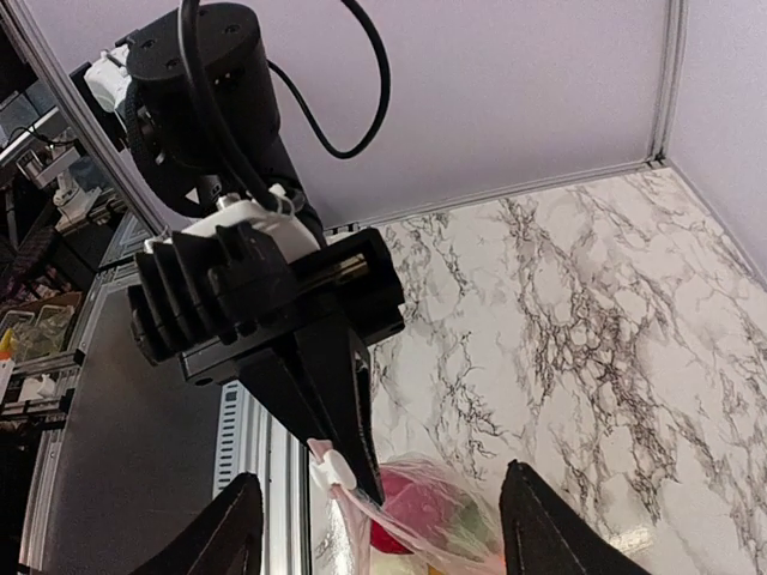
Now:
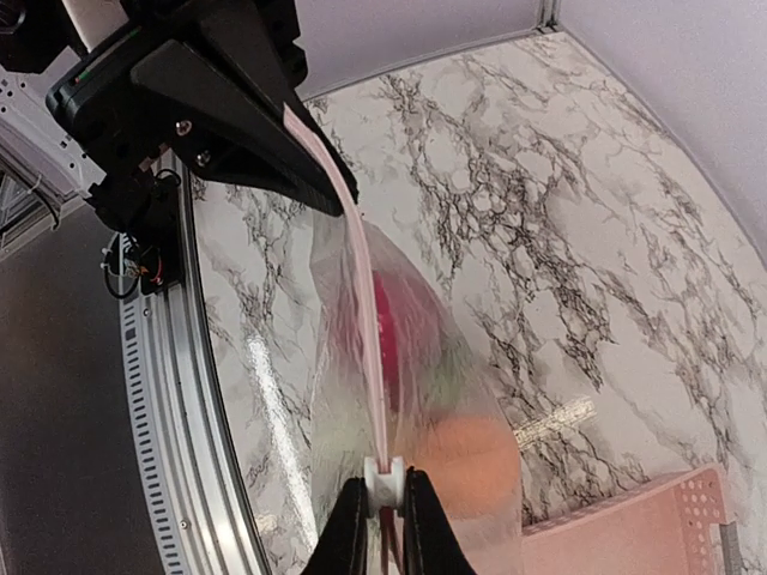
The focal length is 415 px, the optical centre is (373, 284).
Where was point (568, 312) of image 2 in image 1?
[640, 448]
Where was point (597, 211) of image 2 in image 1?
[681, 354]
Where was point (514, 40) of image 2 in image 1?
[625, 173]
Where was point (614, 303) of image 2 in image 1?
[683, 444]
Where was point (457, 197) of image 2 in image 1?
[557, 328]
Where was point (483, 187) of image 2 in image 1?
[582, 322]
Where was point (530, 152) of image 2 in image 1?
[628, 291]
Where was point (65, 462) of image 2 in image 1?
[136, 492]
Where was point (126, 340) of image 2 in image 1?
[225, 400]
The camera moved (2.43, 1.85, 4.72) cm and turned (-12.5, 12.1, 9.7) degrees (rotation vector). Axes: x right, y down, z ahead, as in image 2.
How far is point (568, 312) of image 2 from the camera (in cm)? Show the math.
Same point in image 1: (640, 448)
Lens distortion: too large to triangulate
Depth by eye ≈ 41.2 cm
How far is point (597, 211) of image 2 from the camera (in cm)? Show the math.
Same point in image 1: (681, 354)
Lens distortion: too large to triangulate
Depth by eye ≈ 45.4 cm
